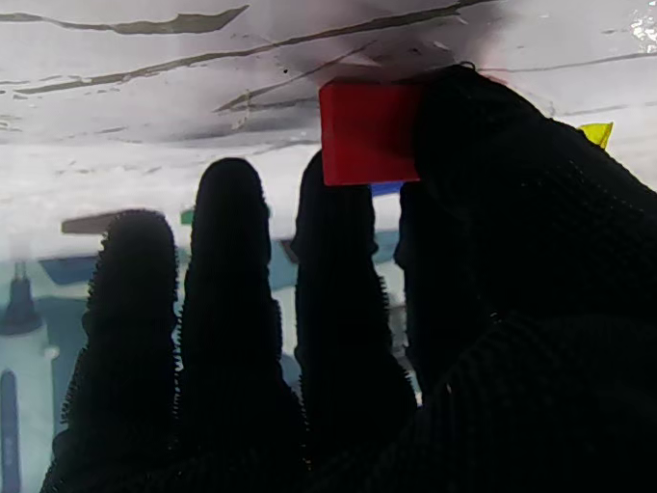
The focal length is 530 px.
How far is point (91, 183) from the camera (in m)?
0.17
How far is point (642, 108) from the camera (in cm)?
15.9
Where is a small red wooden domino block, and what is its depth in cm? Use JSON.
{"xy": [366, 107], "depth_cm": 8.9}
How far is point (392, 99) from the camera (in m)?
0.09
